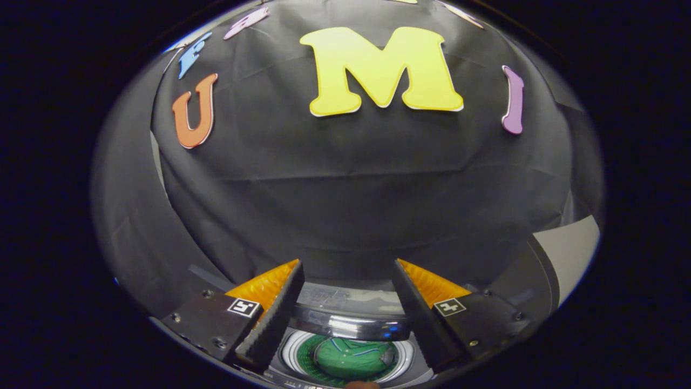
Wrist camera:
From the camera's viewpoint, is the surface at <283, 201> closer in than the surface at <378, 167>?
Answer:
No
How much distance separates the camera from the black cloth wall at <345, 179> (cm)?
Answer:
45.7
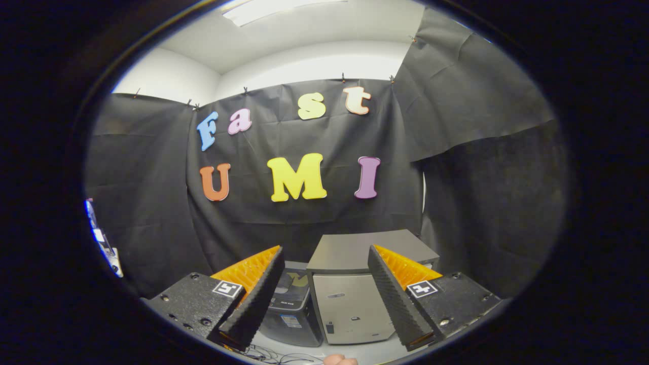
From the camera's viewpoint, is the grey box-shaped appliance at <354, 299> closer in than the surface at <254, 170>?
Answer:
Yes
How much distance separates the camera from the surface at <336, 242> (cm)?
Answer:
59.9
